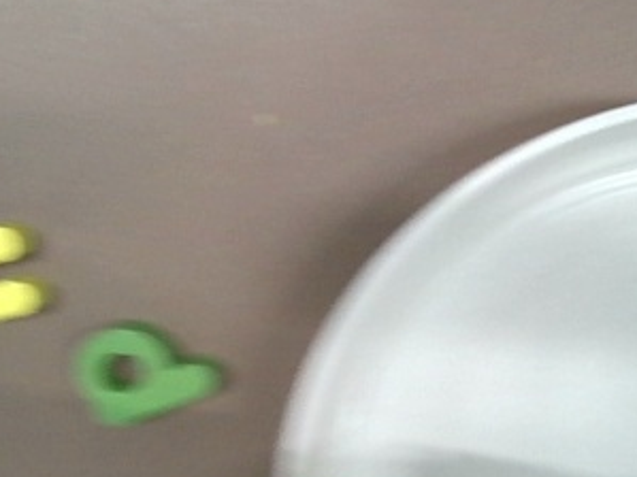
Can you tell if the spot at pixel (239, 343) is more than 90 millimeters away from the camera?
yes
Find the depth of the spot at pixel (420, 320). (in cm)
~19.2 centimeters
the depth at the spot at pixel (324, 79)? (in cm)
~19.7 centimeters
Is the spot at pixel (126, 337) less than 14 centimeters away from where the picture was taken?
no
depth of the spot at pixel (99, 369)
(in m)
~0.212 meters
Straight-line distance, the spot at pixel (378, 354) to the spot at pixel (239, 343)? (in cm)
~3.9 centimeters
